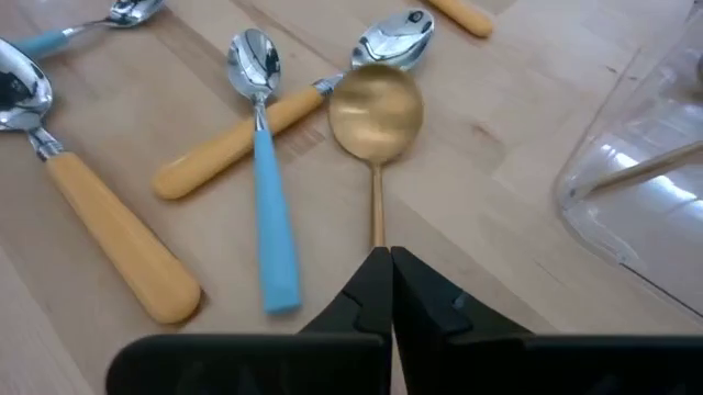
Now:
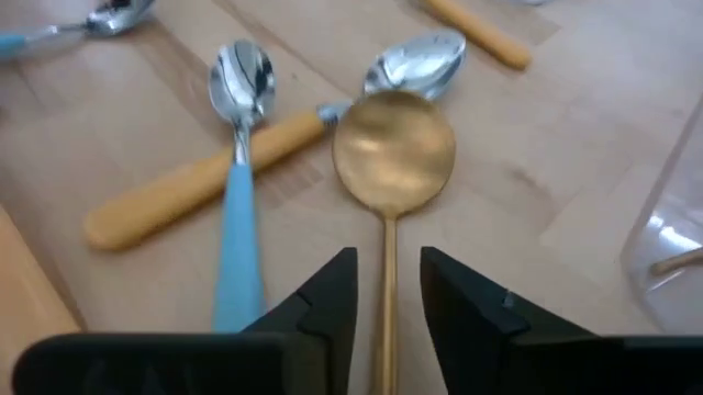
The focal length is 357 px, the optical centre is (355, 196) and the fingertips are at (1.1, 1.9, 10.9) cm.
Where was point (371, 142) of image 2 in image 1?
[359, 108]
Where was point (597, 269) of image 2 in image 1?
[531, 197]
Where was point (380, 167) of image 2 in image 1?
[367, 128]
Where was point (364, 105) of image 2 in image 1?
[352, 78]
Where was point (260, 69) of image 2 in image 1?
[269, 54]
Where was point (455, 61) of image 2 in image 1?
[425, 38]
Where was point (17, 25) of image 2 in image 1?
[54, 23]
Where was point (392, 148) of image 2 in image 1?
[376, 113]
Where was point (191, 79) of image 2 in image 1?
[208, 61]
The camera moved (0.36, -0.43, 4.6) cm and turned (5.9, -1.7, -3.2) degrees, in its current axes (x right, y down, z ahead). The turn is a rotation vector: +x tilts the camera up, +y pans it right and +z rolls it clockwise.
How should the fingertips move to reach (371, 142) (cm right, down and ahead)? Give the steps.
Match in image 1: (359, 108)
Lens distortion: small
With the camera's turn undone = (359, 108) rotated by (-5.9, 1.7, 3.2) degrees = (373, 147)
Disparity in y = 147 - 142 = 5 px, too small to triangulate
Depth: about 14.9 cm
Right of the camera = (x - centre x) * depth / focal length = (371 - 355) * 14.9 / 357 = 0.7 cm
Down from the camera = (y - centre y) * depth / focal length = (142 - 196) * 14.9 / 357 = -2.3 cm
Offset = (right, down, depth) - fingertips = (0.7, -2.3, 14.9) - (1.1, 1.9, 10.9) = (-0.4, -4.2, 4.0) cm
Between the fingers? no
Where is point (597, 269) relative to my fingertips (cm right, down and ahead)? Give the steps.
Match in image 1: (531, 197)
Lens distortion: small
With the camera's turn undone = (531, 197) rotated by (-5.9, 1.7, 3.2) degrees = (544, 245)
Disparity in x = 544 - 597 = -53 px
Pixels from centre = 544 - 355 = 189 px
Depth = (focal length * move right - pixels from centre * move ahead) / disparity = (357 * 0.36 - 189 * 4.6) / (-53) = (128.52 - 869.4) / (-53) = -740.88 / (-53) = 14.0 cm
Right of the camera = (x - centre x) * depth / focal length = (597 - 355) * 14.0 / 357 = 9.5 cm
Down from the camera = (y - centre y) * depth / focal length = (269 - 196) * 14.0 / 357 = 2.9 cm
Offset = (right, down, depth) - fingertips = (9.5, 2.9, 14.0) - (1.1, 1.9, 10.9) = (8.4, 1.0, 3.1) cm
Between the fingers? no
